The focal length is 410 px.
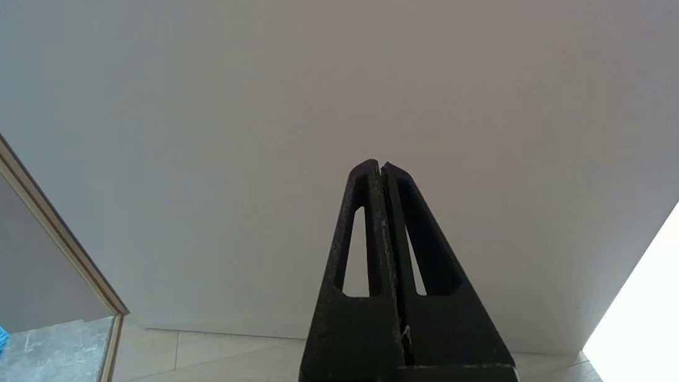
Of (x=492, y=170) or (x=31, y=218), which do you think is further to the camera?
(x=31, y=218)

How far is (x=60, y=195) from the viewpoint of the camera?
0.651 meters

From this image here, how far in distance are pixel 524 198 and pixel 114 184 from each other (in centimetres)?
59.8

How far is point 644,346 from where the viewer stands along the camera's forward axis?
847 mm

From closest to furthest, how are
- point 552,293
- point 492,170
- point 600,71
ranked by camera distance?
1. point 600,71
2. point 492,170
3. point 552,293

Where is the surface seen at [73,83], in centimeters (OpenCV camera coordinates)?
(-33.0, -13.3, 50.4)

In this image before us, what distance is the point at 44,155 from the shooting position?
23.41 inches

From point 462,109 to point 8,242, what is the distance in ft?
2.817

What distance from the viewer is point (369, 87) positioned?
0.463 meters

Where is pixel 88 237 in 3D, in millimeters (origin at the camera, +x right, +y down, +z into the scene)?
(-442, 81, 718)

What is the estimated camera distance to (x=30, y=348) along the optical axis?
3.142 ft

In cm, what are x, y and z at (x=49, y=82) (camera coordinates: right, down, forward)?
(-36.2, -13.6, 50.7)

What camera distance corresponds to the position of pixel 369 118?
489 millimetres

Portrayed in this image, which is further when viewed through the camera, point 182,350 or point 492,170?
point 182,350

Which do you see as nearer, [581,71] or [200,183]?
[581,71]

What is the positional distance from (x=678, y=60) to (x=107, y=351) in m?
1.114

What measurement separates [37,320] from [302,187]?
849 mm

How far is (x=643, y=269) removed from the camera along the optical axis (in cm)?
96.7

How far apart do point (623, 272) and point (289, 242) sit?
1.728 feet

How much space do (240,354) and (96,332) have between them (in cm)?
35.9

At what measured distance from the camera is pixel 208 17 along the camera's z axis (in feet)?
1.402

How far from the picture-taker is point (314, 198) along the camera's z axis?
1.931 feet

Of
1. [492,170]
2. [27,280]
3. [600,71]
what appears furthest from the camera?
[27,280]
